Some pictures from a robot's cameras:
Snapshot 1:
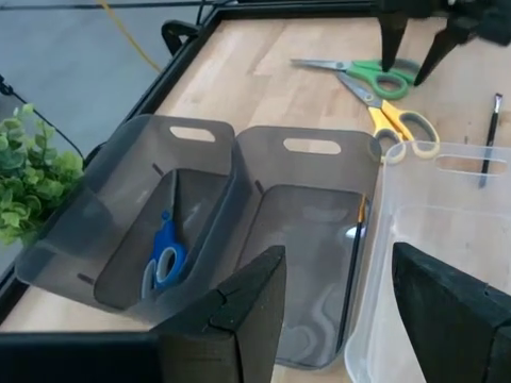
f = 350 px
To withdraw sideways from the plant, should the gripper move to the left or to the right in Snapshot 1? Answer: right
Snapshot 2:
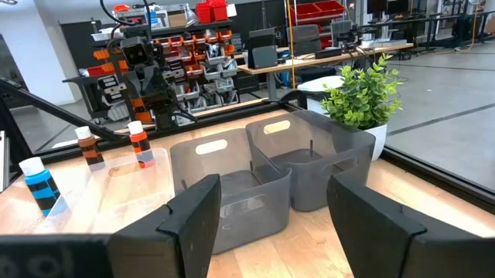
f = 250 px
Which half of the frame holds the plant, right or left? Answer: right
